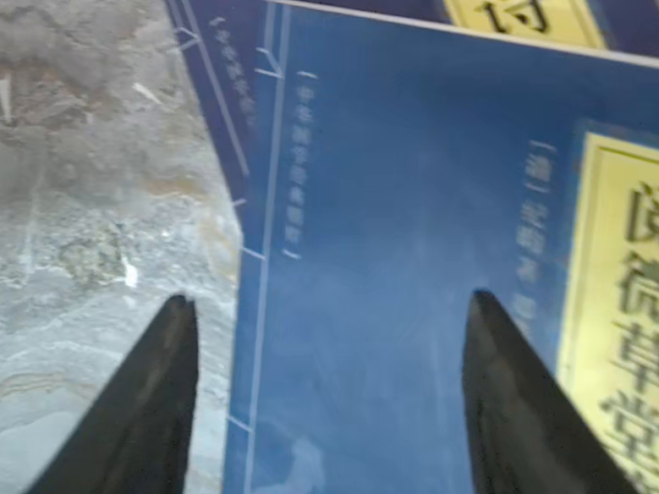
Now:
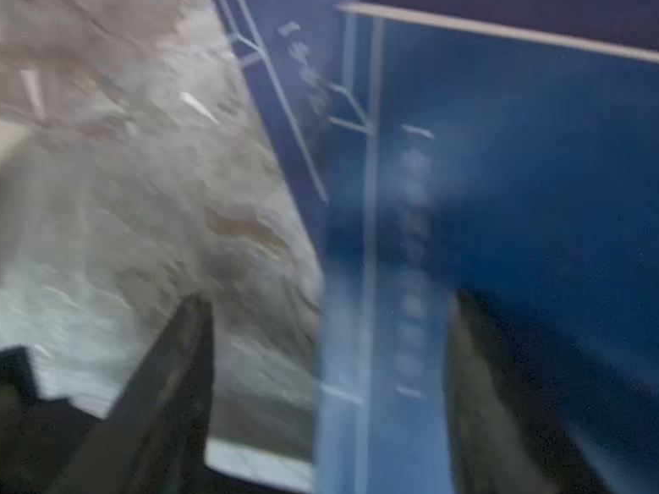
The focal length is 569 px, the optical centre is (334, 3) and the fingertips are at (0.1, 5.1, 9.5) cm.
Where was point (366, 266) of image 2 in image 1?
[271, 166]
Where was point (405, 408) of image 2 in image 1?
[289, 267]
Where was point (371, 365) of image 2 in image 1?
[264, 243]
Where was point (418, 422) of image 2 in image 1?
[295, 277]
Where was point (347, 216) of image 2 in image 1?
[262, 133]
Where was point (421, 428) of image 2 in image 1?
[297, 282]
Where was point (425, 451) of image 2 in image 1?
[296, 296]
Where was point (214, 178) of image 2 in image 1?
[154, 147]
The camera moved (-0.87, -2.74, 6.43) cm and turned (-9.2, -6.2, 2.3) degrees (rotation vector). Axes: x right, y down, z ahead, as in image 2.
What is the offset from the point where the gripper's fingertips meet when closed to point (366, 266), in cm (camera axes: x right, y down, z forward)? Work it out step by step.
In image 1: (271, 166)
Lens distortion: small
With the camera's turn undone = (271, 166) rotated by (9.2, 6.2, -2.3) degrees = (338, 71)
Disparity in y = 71 - 266 = -195 px
Pixels from centre = 71 - 3 = 68 px
Depth = (focal length × move down - pixels from centre × move ahead) / disparity = (569 × (-2.74) - 68 × 6.43) / (-195) = (-1559.06 - 437.24) / (-195) = -1996.3 / (-195) = 10.2 cm
Right of the camera ≈ 0.6 cm
Down from the camera ≈ 4.4 cm
From the fingertips = (right, down, depth) - fingertips = (0.6, 4.4, 10.2) - (0.1, 5.1, 9.5) = (0.5, -0.7, 0.7) cm
Would closing now pinch that exact spot? maybe
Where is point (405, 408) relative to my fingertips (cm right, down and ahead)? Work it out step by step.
In image 1: (289, 267)
Lens distortion: small
With the camera's turn undone = (289, 267) rotated by (9.2, 6.2, -2.3) degrees = (360, 163)
Disparity in y = 163 - 408 = -245 px
Pixels from centre = 163 - 3 = 160 px
Depth = (focal length × move down - pixels from centre × move ahead) / disparity = (569 × (-2.74) - 160 × 6.43) / (-245) = (-1559.06 - 1028.8) / (-245) = -2587.86 / (-245) = 10.6 cm
Right of the camera ≈ 1.3 cm
Down from the camera ≈ 7.0 cm
From the fingertips = (right, down, depth) - fingertips = (1.3, 7.0, 10.6) - (0.1, 5.1, 9.5) = (1.2, 1.9, 1.1) cm
Would closing now pinch that exact spot? no
